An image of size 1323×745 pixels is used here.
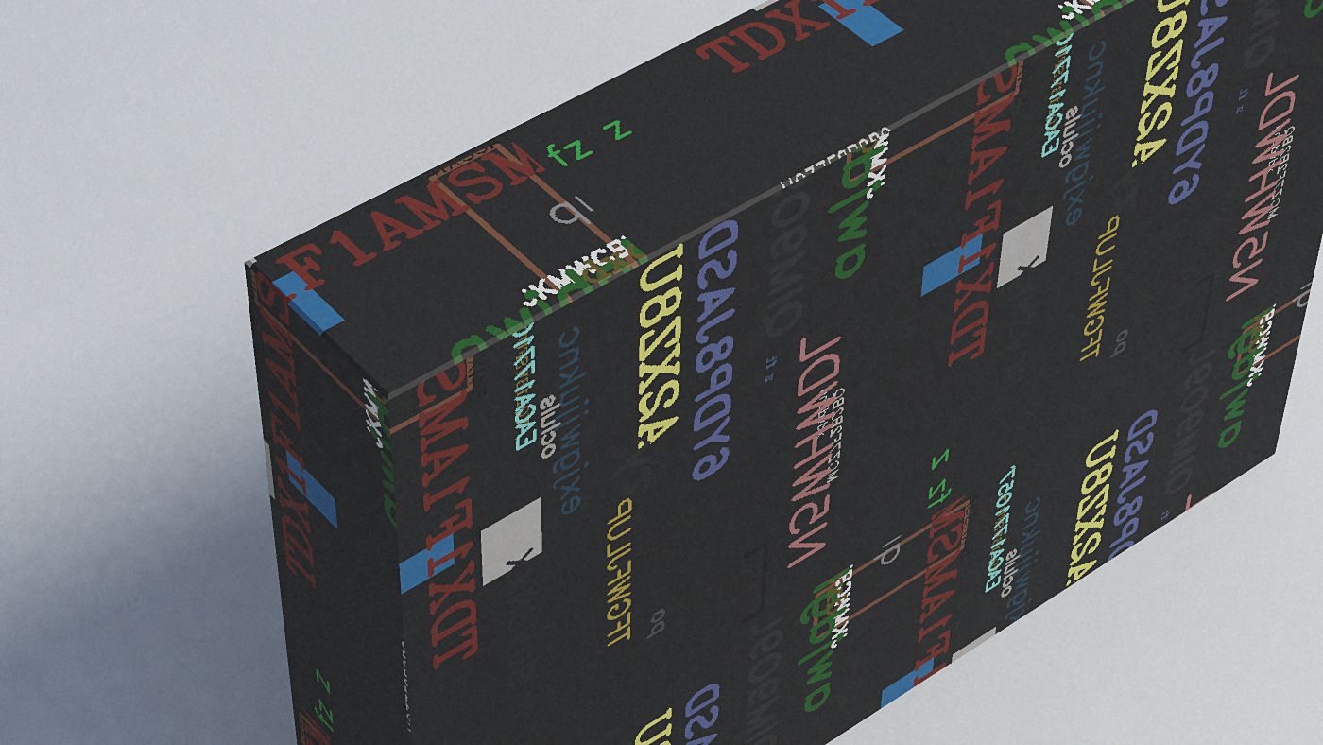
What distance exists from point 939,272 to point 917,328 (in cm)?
1.5

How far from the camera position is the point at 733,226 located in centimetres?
62.5

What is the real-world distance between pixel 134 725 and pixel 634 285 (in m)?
0.234

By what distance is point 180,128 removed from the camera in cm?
94.4

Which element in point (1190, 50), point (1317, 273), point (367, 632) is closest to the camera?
point (367, 632)

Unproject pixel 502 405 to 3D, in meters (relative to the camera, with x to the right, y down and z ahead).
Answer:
(-0.031, 0.006, 0.609)

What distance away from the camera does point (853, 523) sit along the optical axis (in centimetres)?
72.4

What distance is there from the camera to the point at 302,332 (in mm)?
603

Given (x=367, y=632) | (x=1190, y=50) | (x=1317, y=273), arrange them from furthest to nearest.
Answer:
(x=1317, y=273) > (x=1190, y=50) > (x=367, y=632)

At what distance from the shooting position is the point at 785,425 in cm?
68.1

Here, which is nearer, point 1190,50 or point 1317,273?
point 1190,50

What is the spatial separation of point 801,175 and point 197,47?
0.386 meters

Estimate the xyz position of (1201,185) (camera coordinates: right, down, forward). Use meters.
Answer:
(0.128, -0.044, 0.740)

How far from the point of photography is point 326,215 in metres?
0.917

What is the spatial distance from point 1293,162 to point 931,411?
4.67 inches

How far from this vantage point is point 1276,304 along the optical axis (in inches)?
31.53

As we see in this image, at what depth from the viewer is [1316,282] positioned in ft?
2.958

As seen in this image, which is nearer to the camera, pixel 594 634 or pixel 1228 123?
pixel 594 634

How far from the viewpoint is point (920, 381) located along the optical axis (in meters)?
0.707

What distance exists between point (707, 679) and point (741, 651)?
0.034 feet

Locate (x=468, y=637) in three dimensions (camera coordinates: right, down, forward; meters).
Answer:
(-0.040, 0.055, 0.647)

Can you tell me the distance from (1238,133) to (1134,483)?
0.111 meters

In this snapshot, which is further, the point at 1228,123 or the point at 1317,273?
the point at 1317,273
